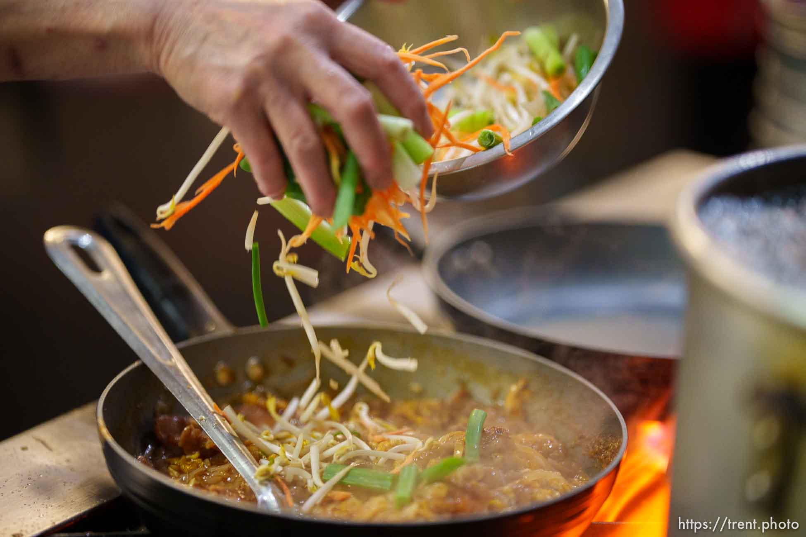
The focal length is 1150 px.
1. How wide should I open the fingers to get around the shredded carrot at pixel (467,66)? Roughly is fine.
around 3 millimeters
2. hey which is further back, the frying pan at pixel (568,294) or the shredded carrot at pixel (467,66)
the frying pan
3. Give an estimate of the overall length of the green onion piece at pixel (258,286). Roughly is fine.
around 42 millimeters
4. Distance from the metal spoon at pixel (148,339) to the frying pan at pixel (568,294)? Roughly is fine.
around 356 millimeters
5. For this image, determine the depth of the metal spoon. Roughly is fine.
around 555 millimeters
